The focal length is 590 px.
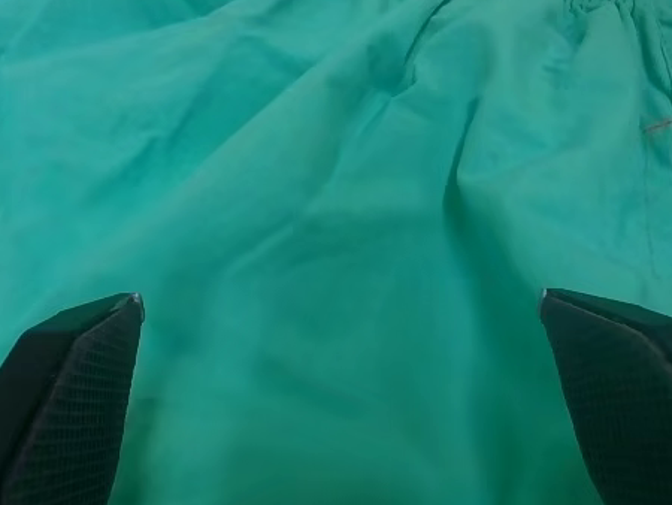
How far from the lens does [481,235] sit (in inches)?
5.61

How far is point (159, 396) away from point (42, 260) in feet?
0.177

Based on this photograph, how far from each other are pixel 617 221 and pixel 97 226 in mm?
131

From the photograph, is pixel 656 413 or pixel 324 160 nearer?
pixel 656 413

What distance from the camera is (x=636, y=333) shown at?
79mm

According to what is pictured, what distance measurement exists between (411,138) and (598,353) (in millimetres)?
89

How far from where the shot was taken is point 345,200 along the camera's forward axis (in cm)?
14.9

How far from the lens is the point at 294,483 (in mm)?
112

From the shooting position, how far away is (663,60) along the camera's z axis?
7.10 inches

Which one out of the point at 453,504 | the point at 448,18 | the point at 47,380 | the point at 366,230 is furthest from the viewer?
the point at 448,18

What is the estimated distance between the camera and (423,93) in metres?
0.170

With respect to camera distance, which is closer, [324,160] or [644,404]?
[644,404]

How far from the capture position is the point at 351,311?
0.137m

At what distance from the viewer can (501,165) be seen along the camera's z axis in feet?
0.503

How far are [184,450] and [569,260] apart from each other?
92 mm

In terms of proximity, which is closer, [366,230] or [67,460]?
[67,460]

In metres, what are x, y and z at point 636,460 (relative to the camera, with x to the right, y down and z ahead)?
(0.039, 0.027, 0.078)

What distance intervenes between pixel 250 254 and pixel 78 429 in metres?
0.072

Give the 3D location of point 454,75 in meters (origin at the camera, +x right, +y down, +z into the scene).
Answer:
(0.034, -0.051, 0.174)

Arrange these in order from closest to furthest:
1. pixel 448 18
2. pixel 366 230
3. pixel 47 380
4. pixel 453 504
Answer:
pixel 47 380
pixel 453 504
pixel 366 230
pixel 448 18

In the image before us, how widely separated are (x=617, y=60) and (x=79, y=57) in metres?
0.167

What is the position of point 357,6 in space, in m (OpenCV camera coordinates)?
(0.007, -0.083, 0.200)

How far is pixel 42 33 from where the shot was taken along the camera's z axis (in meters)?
0.197
